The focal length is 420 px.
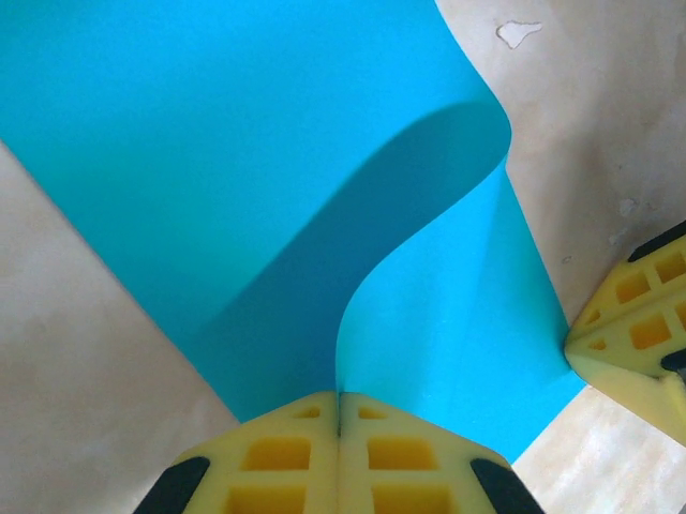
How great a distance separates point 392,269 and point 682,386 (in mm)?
76

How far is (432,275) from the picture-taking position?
113mm

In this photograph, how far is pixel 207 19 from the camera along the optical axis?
0.09 m

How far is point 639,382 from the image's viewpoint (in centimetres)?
11.1

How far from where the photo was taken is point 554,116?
12.5 cm

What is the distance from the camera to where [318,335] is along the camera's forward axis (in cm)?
10.4

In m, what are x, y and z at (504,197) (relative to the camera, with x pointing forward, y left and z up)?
(0.122, -0.049, 0.018)

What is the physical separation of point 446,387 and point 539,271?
47 millimetres

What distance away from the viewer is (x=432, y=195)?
112 millimetres

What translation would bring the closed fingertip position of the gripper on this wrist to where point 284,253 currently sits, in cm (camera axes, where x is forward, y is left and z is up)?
(0.4, 1.3, 3.6)

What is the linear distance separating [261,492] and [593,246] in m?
0.13

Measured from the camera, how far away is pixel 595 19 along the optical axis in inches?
4.98

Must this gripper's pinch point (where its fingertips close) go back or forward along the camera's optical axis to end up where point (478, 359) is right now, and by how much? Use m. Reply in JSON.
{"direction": "forward", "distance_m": 0.033}

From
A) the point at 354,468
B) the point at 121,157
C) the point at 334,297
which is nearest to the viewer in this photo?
the point at 354,468

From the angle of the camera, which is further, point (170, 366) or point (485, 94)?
point (485, 94)

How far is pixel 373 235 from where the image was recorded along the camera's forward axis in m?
0.11

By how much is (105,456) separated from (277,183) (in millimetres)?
69

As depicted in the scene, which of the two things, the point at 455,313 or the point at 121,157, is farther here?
the point at 455,313

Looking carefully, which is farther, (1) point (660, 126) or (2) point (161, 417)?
(1) point (660, 126)

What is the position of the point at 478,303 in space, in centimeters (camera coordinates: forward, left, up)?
(12.3, -4.2, -1.3)

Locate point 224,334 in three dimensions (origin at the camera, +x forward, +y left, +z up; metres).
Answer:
(0.095, 0.025, -0.017)

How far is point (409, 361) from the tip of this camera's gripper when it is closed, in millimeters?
29

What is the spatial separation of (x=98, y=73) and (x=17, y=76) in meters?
0.01

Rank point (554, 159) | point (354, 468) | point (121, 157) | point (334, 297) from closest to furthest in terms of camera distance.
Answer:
point (354, 468) < point (121, 157) < point (334, 297) < point (554, 159)

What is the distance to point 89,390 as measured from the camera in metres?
0.09

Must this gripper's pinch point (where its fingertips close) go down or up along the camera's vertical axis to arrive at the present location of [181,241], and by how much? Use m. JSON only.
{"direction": "up", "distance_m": 0.038}

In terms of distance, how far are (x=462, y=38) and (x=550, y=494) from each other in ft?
0.50
